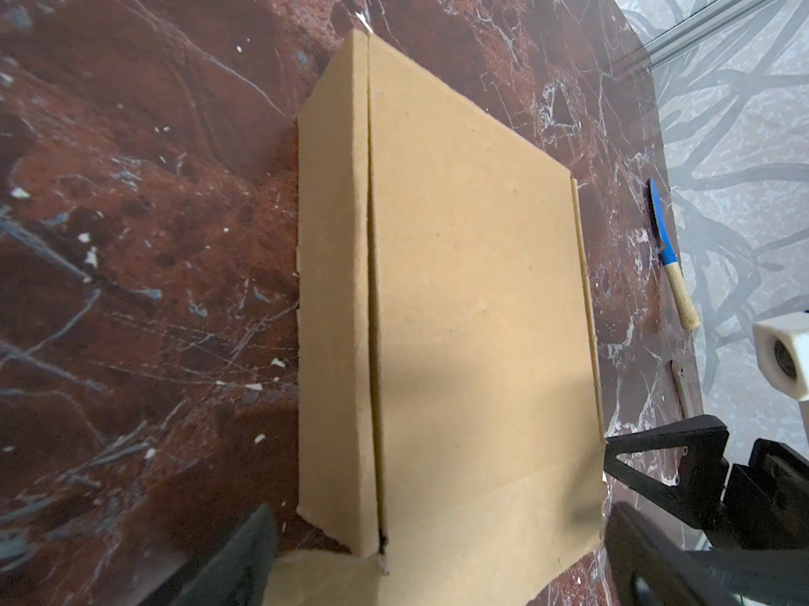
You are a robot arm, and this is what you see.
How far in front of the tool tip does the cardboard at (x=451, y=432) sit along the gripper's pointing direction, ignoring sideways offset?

~0.033 m

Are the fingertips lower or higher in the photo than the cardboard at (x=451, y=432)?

lower

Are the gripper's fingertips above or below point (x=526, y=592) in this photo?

above

